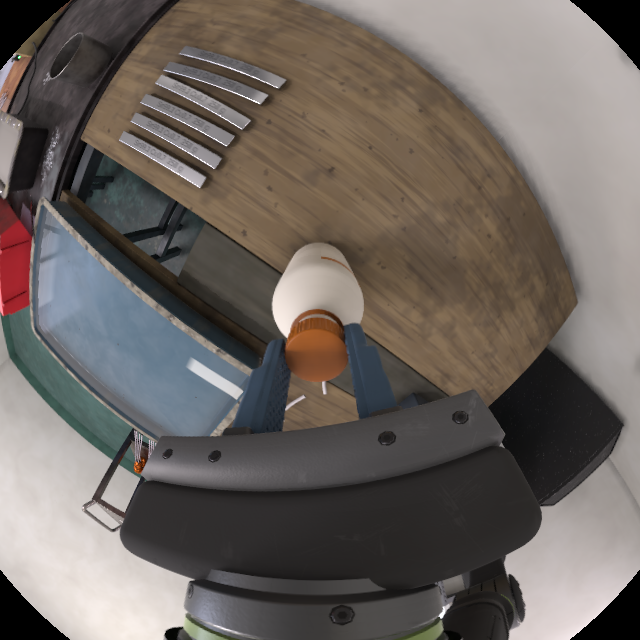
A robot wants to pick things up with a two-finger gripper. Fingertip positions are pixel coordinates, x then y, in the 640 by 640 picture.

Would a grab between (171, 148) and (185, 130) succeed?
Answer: Yes

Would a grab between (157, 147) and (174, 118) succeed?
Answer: No

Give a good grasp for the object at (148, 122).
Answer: [[164, 144], [177, 126]]

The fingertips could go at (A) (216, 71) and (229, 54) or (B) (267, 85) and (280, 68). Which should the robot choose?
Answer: A

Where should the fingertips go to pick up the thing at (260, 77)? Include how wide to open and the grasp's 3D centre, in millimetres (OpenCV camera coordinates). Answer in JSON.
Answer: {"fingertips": [[220, 72], [236, 57]], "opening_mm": 33, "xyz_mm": [-129, -359, 190]}

